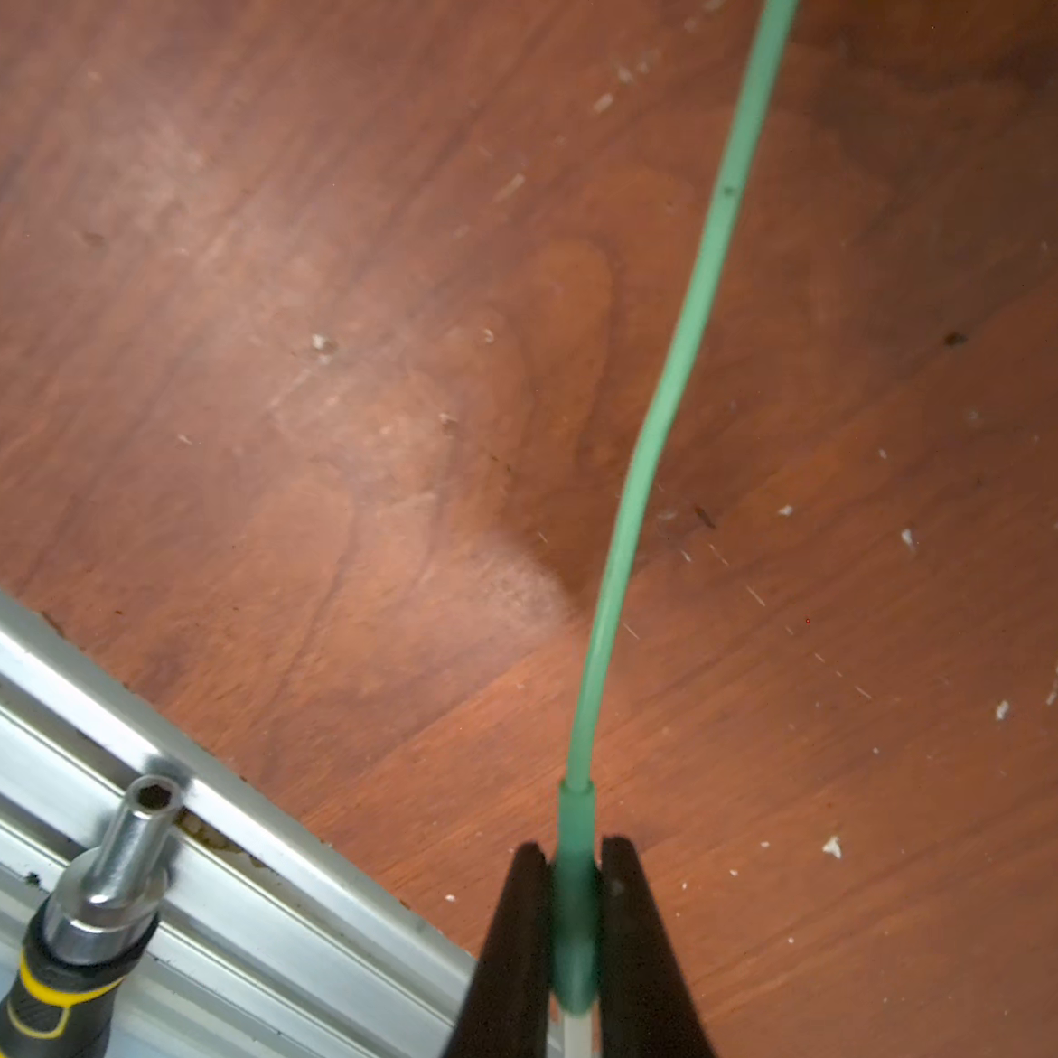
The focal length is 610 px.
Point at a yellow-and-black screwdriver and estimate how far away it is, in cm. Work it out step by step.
Position in the image: (39, 1041)
Endpoints: (33, 917), (132, 967)
Apparent span = √((132 − 33)² + (967 − 917)²) = 111 px
True span ≈ 2.4 cm
Distance = focal length × true span / apparent span = 610 × 2.4 / 111 = 13.2 cm
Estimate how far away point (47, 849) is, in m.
0.159
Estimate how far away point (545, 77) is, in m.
0.096
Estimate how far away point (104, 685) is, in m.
0.139
